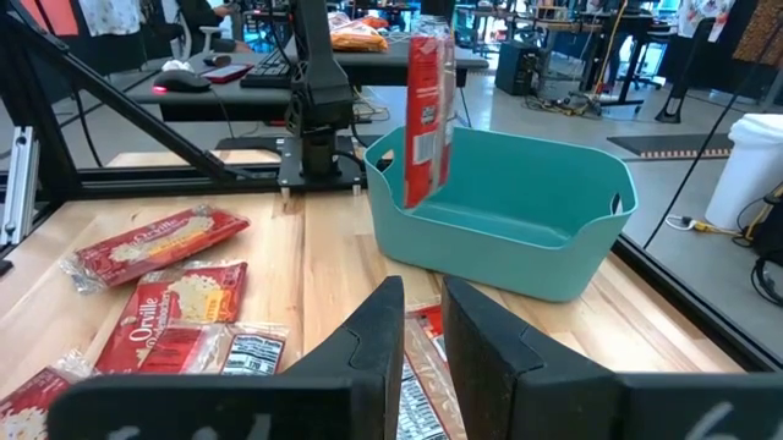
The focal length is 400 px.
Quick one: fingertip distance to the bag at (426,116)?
About 29.5 centimetres
